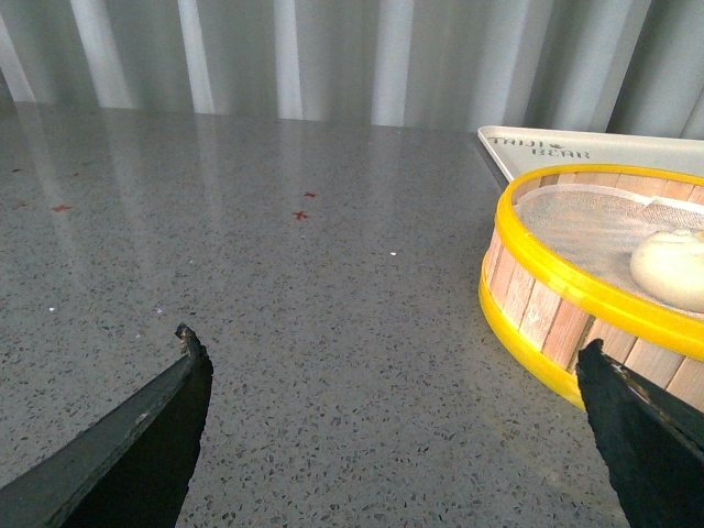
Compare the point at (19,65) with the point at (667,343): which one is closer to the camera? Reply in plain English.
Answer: Between the point at (19,65) and the point at (667,343), the one more in the foreground is the point at (667,343).
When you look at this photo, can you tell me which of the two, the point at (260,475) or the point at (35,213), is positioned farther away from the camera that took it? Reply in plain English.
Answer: Between the point at (260,475) and the point at (35,213), the object deeper in the scene is the point at (35,213).
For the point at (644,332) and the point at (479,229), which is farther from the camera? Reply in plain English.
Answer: Comparing the point at (479,229) and the point at (644,332), the more distant object is the point at (479,229).
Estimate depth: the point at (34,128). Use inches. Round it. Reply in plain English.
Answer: The distance between the lens and the point at (34,128) is 24 inches.
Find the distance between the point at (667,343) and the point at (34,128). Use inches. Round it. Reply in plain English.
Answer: The distance of the point at (667,343) from the point at (34,128) is about 30 inches.
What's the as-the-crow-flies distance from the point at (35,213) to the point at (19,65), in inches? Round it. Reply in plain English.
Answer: The Euclidean distance from the point at (35,213) to the point at (19,65) measures 18 inches.
